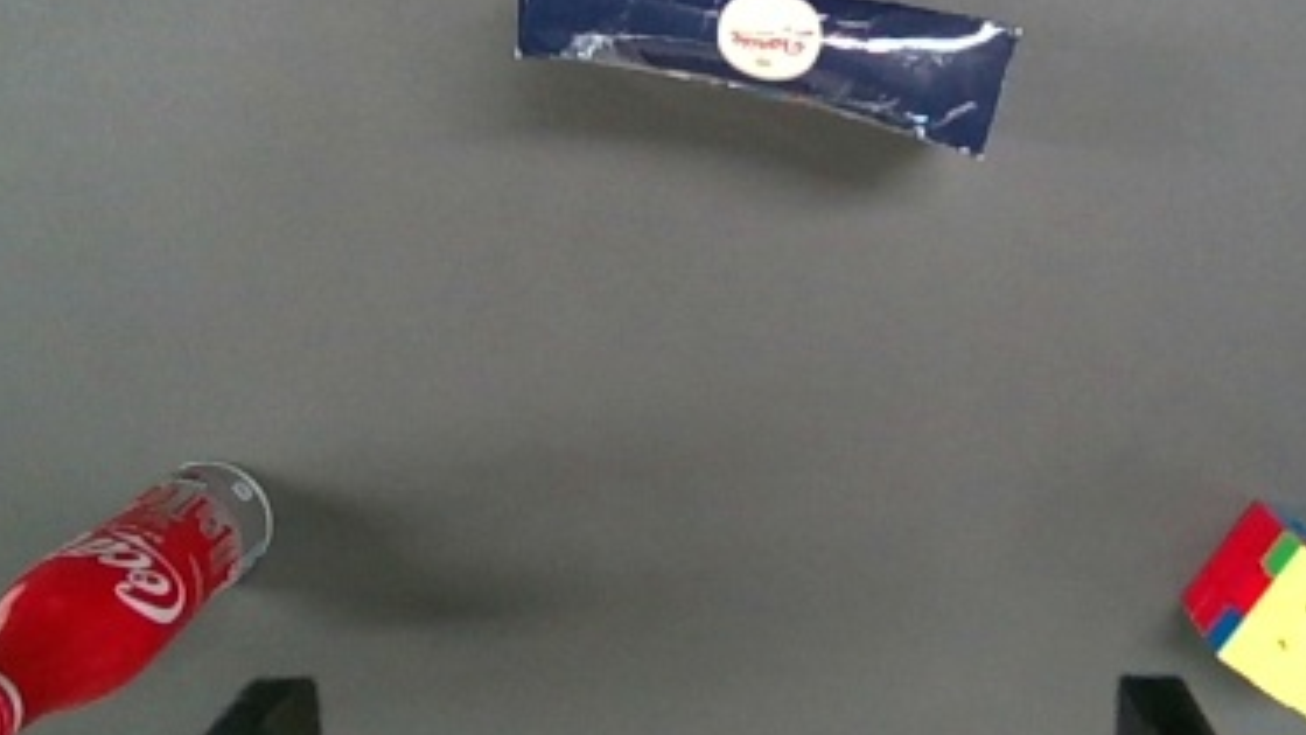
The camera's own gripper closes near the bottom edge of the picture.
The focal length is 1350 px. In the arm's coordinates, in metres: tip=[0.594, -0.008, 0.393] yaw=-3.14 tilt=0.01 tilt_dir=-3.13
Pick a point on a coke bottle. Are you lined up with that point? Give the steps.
Coke bottle: at (99, 607)
Going straight down, the gripper lands at: (763, 243)
Error right in the image ~ -0.226 m
Error up in the image ~ -0.106 m
Image right, in the arm's axes = (cos(yaw), sin(yaw)) = (cos(-3.14), sin(-3.14)) = (-1.000, -0.002)
Image up, in the arm's axes = (-sin(yaw), cos(yaw)) = (0.002, -1.000)
Move = error right * image right + error up * image up = -0.226 * (-1.000, -0.002) + (-0.106) * (0.002, -1.000) = (0.226, 0.106) m
Goal = tip + move = (0.594, -0.008) + (0.226, 0.106) = (0.820, 0.098) m
Length of the move = sqrt(0.226**2 + 0.106**2) = 0.250 m
Lined up (within 0.02 m)? 0.250 >= 0.02, so no
